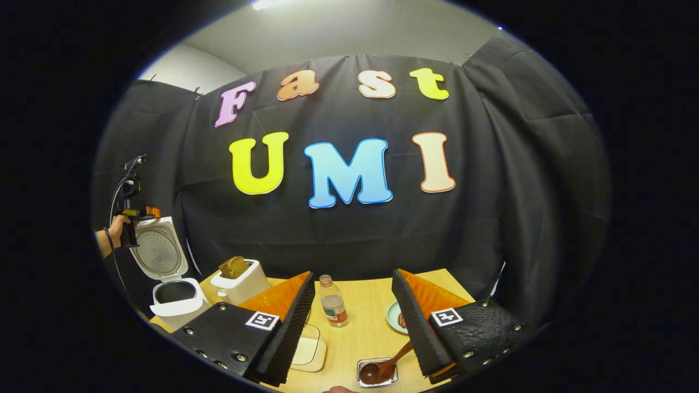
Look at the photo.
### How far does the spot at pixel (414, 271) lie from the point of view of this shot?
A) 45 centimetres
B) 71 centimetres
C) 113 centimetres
B

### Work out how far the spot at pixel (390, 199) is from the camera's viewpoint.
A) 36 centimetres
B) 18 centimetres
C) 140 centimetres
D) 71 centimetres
D

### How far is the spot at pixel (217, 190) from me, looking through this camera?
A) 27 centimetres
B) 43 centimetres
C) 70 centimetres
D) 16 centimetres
C

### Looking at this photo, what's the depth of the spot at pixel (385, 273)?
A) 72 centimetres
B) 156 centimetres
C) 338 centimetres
A

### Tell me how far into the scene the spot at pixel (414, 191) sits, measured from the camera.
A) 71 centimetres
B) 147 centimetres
A

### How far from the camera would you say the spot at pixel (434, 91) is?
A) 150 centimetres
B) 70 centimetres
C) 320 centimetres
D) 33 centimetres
B

